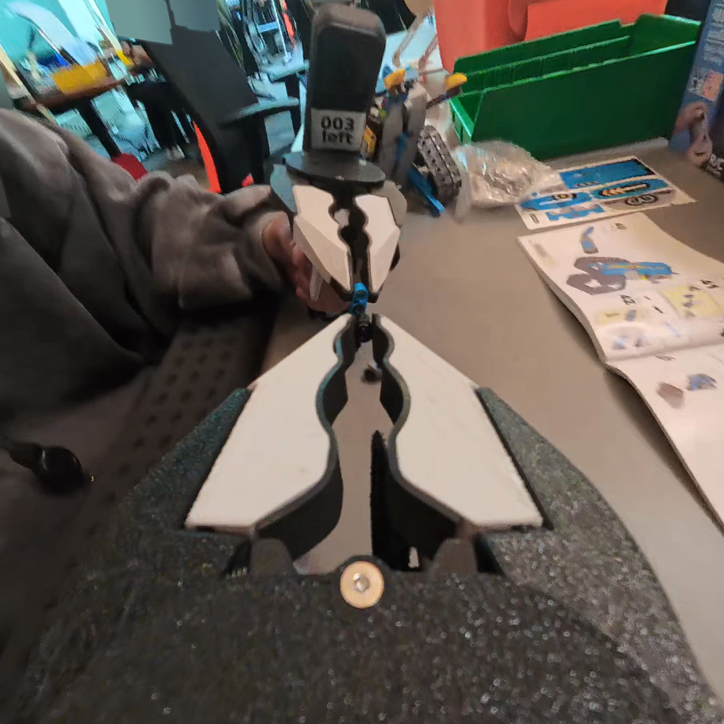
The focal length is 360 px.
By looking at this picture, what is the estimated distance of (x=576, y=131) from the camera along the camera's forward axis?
0.470 meters

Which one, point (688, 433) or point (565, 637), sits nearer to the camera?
point (565, 637)

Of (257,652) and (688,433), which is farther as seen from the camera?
(688,433)

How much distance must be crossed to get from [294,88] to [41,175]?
4.551 feet

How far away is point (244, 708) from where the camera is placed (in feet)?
0.138

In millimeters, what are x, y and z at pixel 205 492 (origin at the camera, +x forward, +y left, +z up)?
(70, 30, -24)

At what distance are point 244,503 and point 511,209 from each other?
1.548ft

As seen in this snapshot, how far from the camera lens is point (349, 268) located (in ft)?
0.604

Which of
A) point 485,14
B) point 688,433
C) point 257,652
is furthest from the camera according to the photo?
point 485,14

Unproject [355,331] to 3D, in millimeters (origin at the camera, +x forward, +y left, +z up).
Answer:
(145, 3, 13)

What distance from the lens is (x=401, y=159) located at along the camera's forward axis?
41.9 cm

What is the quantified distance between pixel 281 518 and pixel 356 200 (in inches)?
8.45

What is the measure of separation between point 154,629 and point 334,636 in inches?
0.93

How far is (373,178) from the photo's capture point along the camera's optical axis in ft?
0.830

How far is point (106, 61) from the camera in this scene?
2.681 m

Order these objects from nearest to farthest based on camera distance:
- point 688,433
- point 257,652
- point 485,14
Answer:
point 257,652, point 688,433, point 485,14

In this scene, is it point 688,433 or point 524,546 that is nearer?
point 524,546

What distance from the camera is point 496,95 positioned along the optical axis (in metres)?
0.432

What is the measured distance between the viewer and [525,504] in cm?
6.7

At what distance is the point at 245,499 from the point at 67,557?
0.831ft

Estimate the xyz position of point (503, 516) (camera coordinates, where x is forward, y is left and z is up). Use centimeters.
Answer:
(6.5, -2.5, -2.7)

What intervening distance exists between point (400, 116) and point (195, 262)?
0.255 m

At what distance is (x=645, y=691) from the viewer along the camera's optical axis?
0.043 m
